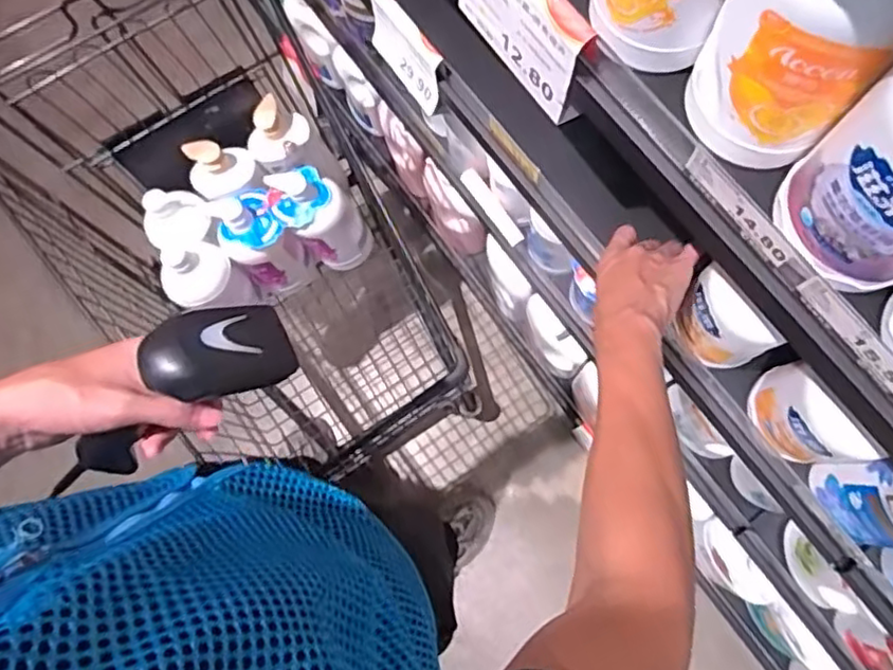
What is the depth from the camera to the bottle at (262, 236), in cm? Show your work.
Edge pixels: (227, 196), (291, 292)
True size across the line of sight: about 17.9 cm
Apparent size = sqrt((291 - 227)^2 + (292 - 196)^2) = 115 px
Focal length: about 670 px
Depth = focal length * true size / apparent size = 670 * 17.9 / 115 = 104.3 cm
